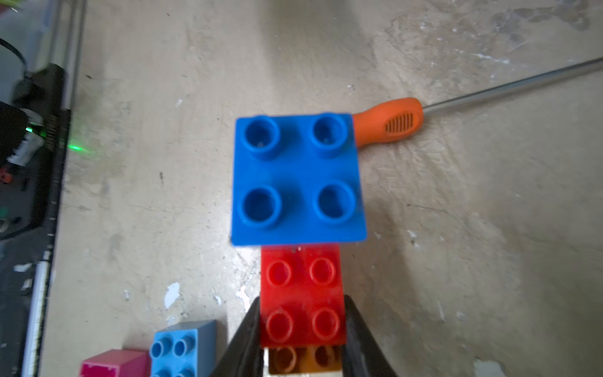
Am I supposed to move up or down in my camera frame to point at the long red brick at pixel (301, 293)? up
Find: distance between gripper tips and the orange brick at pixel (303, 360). ~2.0 cm
